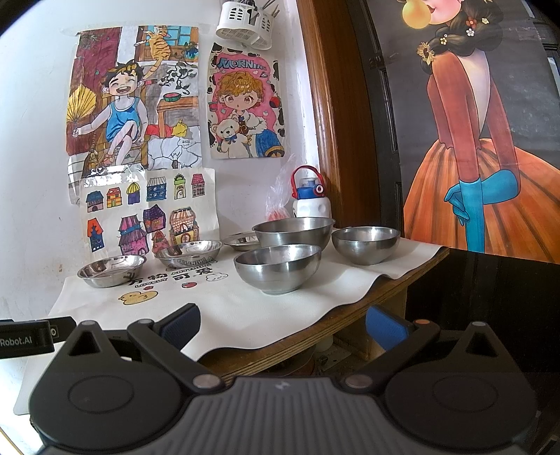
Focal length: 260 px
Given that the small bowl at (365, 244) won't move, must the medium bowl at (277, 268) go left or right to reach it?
right
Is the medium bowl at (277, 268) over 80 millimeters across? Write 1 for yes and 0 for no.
1
